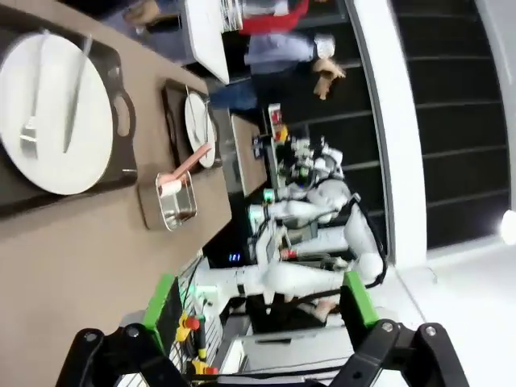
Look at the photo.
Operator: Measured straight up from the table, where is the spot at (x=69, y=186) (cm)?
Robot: around 2.1 cm
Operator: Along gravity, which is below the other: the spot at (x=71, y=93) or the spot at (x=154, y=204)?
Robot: the spot at (x=71, y=93)
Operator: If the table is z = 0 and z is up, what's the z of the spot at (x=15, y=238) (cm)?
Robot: around 0.0 cm
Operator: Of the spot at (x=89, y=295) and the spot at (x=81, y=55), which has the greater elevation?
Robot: the spot at (x=81, y=55)
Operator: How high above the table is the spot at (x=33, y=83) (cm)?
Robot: around 1.6 cm
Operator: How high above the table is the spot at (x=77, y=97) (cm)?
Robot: around 2.1 cm
